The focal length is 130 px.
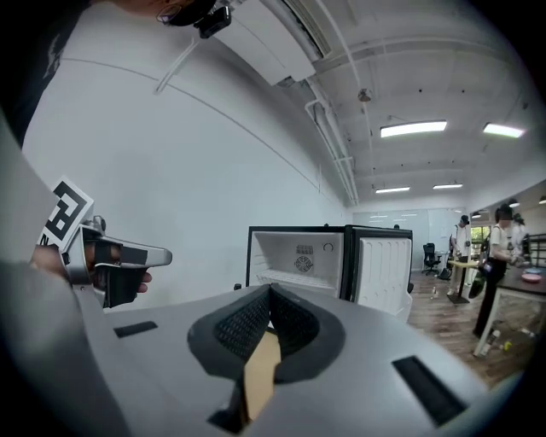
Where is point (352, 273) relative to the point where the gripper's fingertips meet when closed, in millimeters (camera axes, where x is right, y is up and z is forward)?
(231, -99, 205)

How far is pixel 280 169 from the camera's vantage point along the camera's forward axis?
1360 mm

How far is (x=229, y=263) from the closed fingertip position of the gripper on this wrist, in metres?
0.823

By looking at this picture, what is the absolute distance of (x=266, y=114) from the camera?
1212 mm

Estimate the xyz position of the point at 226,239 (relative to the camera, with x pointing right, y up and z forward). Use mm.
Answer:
(-309, -136, 830)

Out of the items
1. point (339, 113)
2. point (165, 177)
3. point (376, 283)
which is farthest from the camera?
point (339, 113)

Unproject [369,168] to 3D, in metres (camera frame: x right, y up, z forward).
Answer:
(3.004, 1.568, 3.282)

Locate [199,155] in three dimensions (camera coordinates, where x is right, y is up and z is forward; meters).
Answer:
(-0.453, 0.392, 0.687)

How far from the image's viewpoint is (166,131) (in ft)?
1.701

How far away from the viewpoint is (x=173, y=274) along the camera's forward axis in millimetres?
553

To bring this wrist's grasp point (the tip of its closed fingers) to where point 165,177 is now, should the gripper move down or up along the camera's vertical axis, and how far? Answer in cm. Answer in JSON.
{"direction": "up", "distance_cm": 26.9}

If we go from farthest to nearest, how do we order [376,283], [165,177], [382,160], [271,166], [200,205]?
[382,160] → [271,166] → [200,205] → [165,177] → [376,283]

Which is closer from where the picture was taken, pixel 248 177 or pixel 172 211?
pixel 172 211

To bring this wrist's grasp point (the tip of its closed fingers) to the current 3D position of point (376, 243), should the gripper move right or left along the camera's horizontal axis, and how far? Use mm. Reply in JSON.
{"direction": "right", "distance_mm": 341}

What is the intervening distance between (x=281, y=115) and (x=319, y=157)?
4.582 ft

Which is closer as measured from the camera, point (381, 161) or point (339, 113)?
point (339, 113)

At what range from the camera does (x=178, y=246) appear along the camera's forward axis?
592 millimetres

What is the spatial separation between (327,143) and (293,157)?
2.413 ft

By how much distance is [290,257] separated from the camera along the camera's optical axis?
660mm

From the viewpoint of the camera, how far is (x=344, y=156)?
2.072 meters

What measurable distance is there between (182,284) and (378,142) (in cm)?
406.0

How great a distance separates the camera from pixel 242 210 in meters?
0.949

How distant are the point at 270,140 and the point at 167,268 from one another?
139.7 cm

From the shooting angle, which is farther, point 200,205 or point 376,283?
point 200,205

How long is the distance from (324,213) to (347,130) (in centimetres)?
194.8

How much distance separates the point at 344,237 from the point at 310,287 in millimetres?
219

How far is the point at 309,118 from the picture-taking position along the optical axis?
6.421 feet
